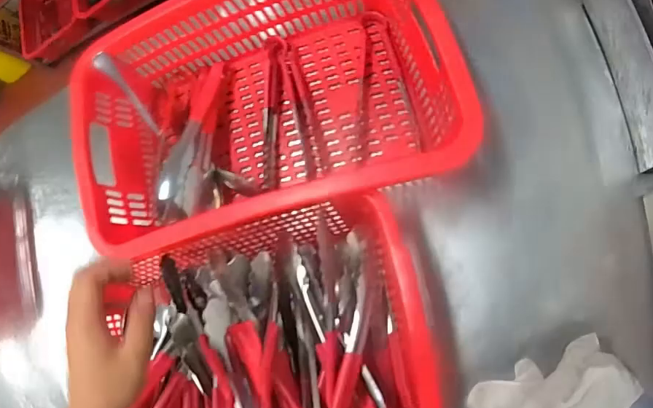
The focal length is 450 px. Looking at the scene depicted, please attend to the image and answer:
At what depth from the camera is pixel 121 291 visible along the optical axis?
1.864 feet

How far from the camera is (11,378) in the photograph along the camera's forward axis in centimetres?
68.9

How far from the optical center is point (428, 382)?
422 mm

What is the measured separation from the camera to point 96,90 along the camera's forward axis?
55.1 centimetres

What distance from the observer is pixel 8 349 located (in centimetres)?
70.4

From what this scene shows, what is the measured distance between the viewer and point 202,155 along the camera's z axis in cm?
56.8

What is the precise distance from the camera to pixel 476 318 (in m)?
0.524

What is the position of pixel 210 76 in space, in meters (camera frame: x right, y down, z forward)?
(-0.158, -0.189, 0.615)

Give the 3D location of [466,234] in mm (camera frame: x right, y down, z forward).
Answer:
(175, 31, 543)

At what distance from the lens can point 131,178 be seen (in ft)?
1.935

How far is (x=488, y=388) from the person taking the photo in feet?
1.575
